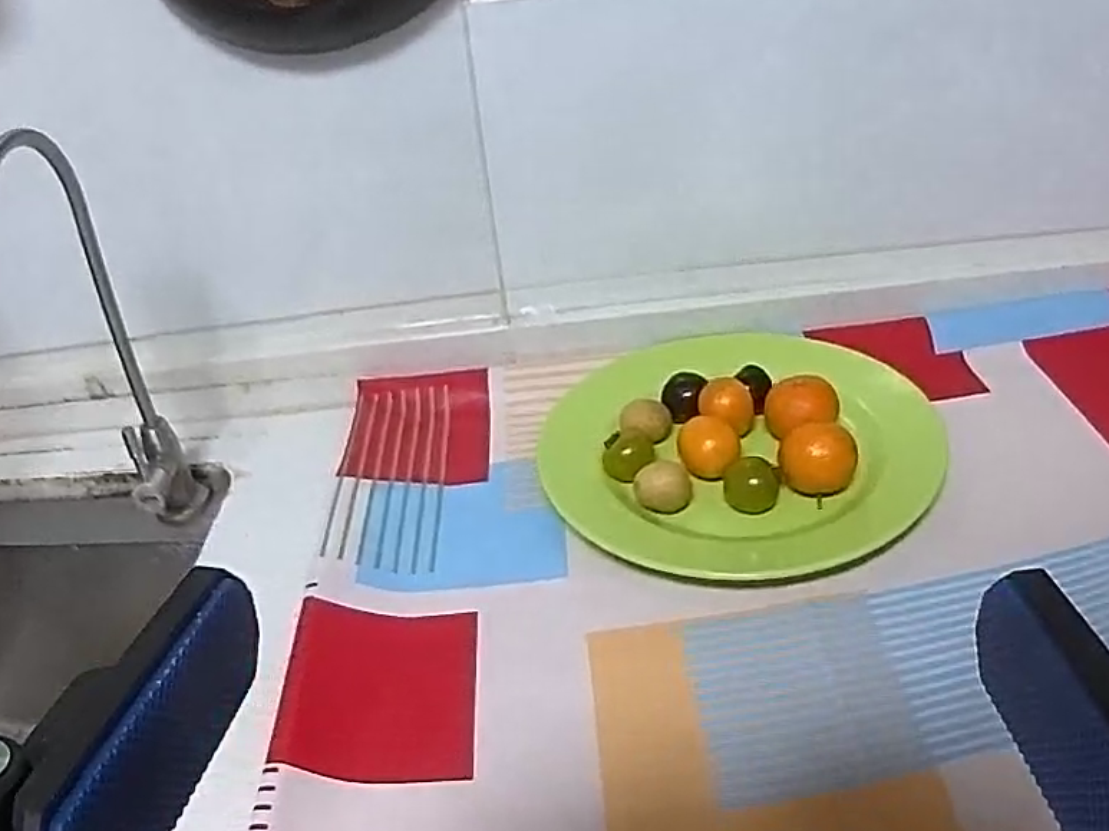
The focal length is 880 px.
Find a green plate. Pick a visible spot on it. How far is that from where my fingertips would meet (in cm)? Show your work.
Where the fingertips would meet: at (615, 554), depth ≈ 13.1 cm
Green plate: at (894, 424), depth ≈ 47.7 cm
Ahead = object depth − fingertip depth = 47.7 − 13.1 = 34.6 cm
Right of the fingertips ≈ 15.6 cm
Down from the fingertips ≈ 2.1 cm
Straight-line distance = √(ahead² + right² + down²) = √(34.6² + 15.6² + 2.1²) = 38.0 cm
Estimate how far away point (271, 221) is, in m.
0.530
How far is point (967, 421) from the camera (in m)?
0.493
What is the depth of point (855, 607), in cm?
37.6
